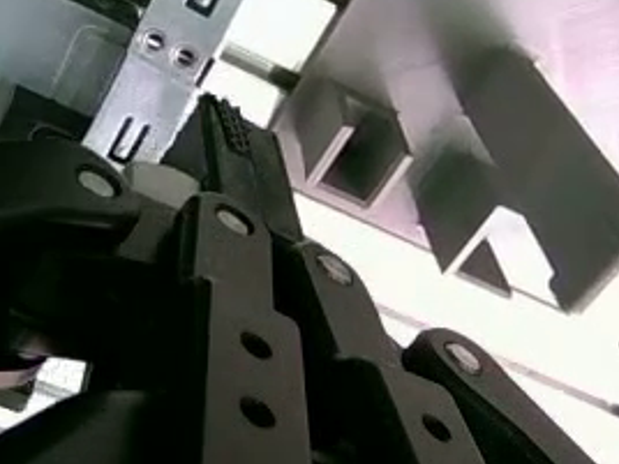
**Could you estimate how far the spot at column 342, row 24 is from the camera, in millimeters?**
358 millimeters.

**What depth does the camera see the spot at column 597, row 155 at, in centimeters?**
Approximately 30.1 centimeters.

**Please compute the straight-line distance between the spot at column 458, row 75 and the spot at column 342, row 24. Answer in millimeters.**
Around 52 millimeters.

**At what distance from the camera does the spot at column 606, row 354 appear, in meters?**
It's roughly 0.473 meters from the lens.

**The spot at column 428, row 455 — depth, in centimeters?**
Somewhere near 9.4 centimeters.

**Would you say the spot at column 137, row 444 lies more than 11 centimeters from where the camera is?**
nope

